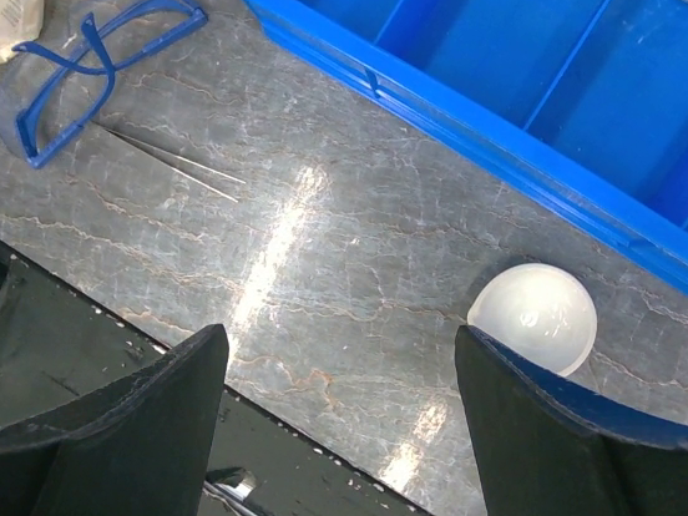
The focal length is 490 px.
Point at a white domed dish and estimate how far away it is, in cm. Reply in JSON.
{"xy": [532, 308], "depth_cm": 27.0}
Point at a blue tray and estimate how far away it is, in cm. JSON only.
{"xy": [591, 87], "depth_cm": 27.0}
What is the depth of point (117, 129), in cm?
32.4
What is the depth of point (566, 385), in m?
0.095
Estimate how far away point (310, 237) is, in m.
0.306
